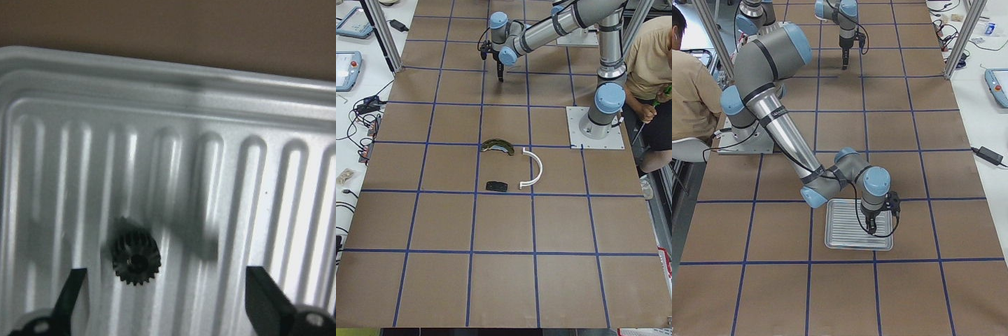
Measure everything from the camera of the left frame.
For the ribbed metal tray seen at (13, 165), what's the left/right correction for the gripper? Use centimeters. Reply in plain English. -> That's 6.8 cm to the left.
